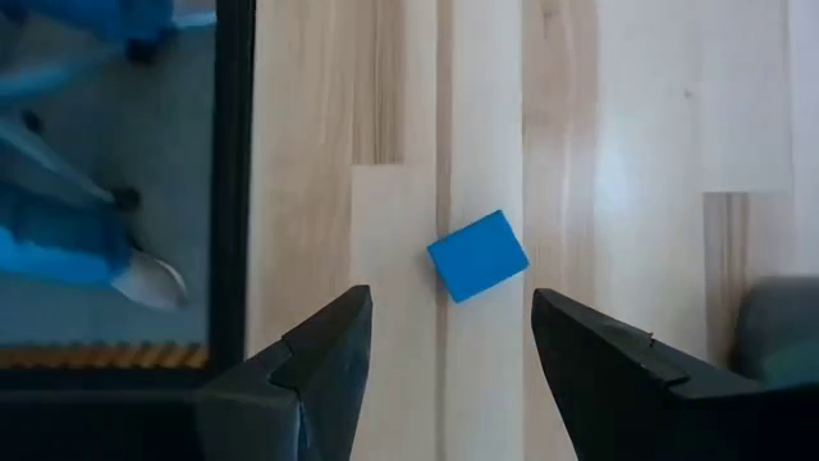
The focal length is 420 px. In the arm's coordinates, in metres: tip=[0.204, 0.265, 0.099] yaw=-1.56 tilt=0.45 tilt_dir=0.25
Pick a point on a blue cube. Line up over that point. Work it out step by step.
Blue cube: at (477, 256)
Spot straight below the gripper: (458, 287)
Offset right in the image ≈ 0.009 m
Offset up in the image ≈ 0.014 m
Image right, in the arm's axes = (cos(yaw), sin(yaw)) = (cos(-1.56), sin(-1.56)) = (0.011, -1.000)
Image up, in the arm's axes = (-sin(yaw), cos(yaw)) = (1.000, 0.011)
Move = offset right × image right + offset up × image up = 0.009 × (0.011, -1.000) + 0.014 × (1.000, 0.011) = (0.014, -0.009) m
Goal = tip + move = (0.204, 0.265) + (0.014, -0.009) = (0.218, 0.256) m
Distance to move = √(0.014² + (-0.009)²) = 0.017 m
Lined up to begin with (within 0.02 m)? 0.017 < 0.02, so yes
